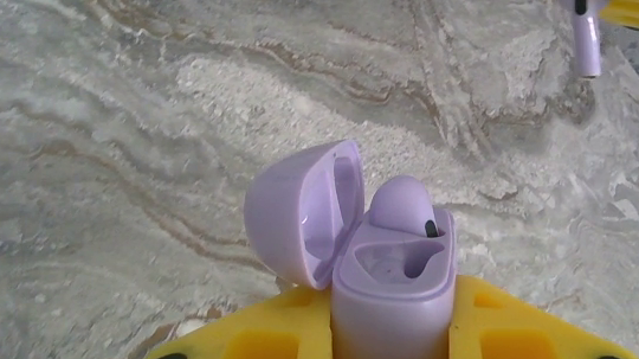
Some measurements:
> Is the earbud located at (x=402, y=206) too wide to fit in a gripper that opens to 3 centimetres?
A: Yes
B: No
B: No
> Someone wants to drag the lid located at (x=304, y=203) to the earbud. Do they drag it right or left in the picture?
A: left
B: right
B: right
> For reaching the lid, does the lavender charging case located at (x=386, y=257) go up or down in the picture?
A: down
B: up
B: up
